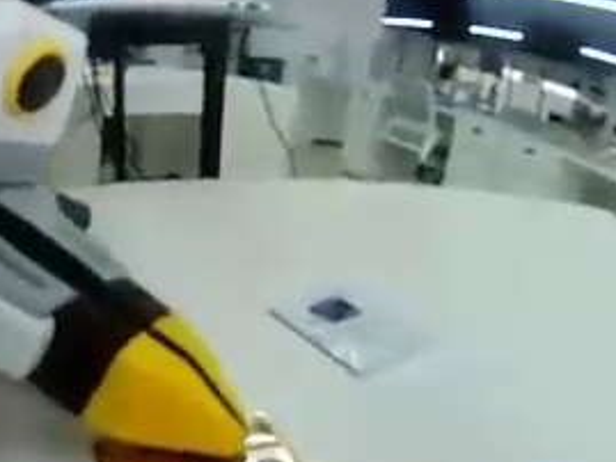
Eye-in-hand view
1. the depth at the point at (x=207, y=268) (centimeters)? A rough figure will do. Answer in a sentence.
The point at (x=207, y=268) sits 29 centimeters from the camera.
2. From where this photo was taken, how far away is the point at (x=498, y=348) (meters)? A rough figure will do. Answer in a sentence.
The point at (x=498, y=348) sits 0.27 meters from the camera.
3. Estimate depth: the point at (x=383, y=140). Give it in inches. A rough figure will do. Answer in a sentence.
The point at (x=383, y=140) is at a depth of 140 inches.
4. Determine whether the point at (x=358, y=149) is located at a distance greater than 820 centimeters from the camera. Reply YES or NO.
NO.
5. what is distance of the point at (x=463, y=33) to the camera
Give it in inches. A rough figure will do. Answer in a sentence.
The camera is separated from the point at (x=463, y=33) by 193 inches.
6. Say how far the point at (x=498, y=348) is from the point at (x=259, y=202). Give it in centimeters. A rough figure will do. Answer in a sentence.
The estimated distance from the point at (x=259, y=202) to the point at (x=498, y=348) is 24 centimeters.
